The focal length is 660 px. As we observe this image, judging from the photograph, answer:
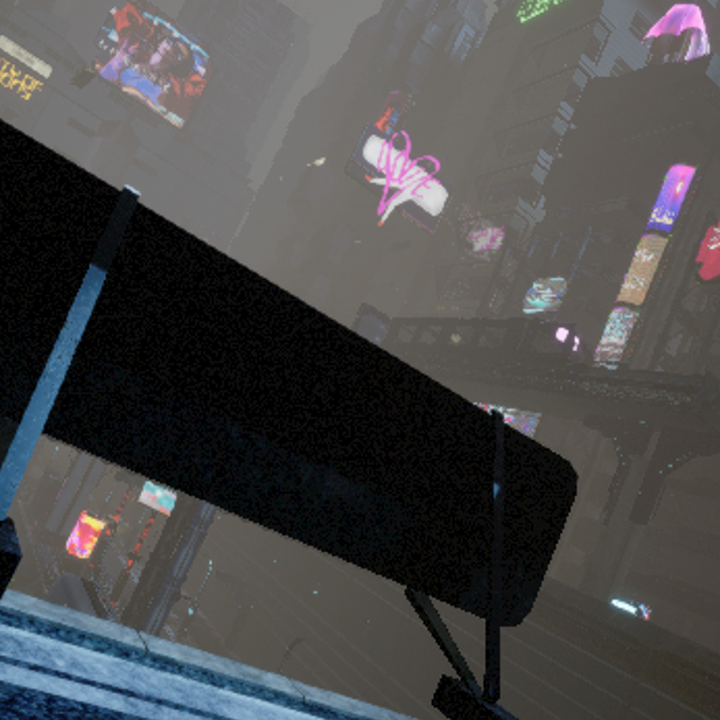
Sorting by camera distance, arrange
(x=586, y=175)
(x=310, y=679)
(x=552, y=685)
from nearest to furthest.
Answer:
(x=552, y=685)
(x=310, y=679)
(x=586, y=175)

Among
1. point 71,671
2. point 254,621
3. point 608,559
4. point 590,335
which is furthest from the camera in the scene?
point 590,335

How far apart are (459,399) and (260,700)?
12.9ft

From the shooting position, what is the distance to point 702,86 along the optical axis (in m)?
55.7

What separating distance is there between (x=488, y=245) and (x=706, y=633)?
4562cm

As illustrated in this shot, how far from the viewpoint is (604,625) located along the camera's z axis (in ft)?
96.0

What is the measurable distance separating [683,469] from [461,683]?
39.1 m

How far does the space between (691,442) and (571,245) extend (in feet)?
88.6

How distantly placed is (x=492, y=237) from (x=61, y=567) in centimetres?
5369

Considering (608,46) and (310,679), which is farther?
(608,46)

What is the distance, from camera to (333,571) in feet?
140

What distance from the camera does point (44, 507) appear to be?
180 ft

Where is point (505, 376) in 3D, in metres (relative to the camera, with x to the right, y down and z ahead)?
(8.07, 0.96, 40.50)

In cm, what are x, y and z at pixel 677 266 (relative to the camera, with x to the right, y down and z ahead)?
(2320, -704, 5434)

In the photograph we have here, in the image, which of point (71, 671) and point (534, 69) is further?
point (534, 69)

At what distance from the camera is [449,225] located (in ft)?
264

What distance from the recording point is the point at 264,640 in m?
45.2

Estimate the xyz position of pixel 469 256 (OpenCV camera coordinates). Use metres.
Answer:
(11.19, -11.22, 74.42)

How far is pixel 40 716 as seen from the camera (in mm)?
2657

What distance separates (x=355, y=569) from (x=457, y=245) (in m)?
45.5

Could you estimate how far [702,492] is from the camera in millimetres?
41328

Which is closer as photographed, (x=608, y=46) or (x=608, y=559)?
(x=608, y=559)

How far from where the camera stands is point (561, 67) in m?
77.7
